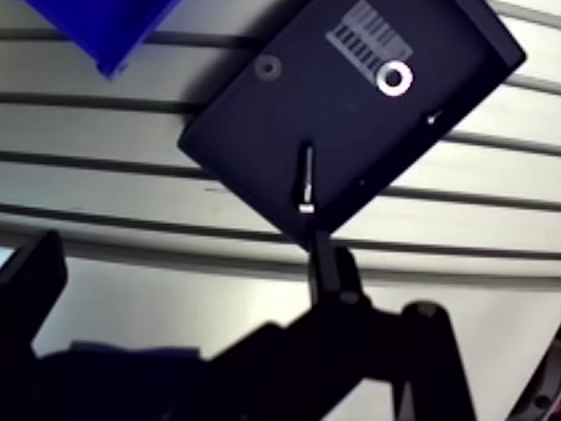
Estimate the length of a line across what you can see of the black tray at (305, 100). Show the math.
True span: about 12.5 cm
Edge pixels: (288, 25), (420, 157)
Apparent span = sqrt((420 - 288)^2 + (157 - 25)^2) = 187 px
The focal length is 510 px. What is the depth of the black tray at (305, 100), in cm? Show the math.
Distance from the camera = focal length * true span / apparent span = 510 * 12.5 / 187 = 34.1 cm
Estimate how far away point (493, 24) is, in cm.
29.3
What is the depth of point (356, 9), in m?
0.31
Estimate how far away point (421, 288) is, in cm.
41.2
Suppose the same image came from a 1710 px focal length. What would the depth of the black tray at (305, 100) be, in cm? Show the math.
Distance from the camera = focal length * true span / apparent span = 1710 * 12.5 / 187 = 114.3 cm
